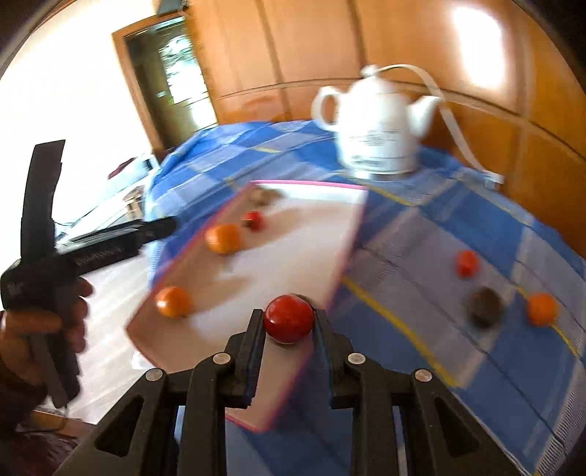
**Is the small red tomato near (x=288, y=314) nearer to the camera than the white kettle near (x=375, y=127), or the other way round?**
The small red tomato is the nearer one.

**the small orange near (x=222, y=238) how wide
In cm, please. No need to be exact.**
Just about 4cm.

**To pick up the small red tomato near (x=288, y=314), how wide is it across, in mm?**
Looks like 25mm.

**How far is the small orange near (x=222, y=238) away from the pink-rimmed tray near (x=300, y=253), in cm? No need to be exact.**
My estimate is 9cm.

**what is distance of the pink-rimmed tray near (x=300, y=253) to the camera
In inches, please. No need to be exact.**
Close to 10in.

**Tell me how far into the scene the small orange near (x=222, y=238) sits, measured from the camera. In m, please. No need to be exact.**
0.26m from the camera.

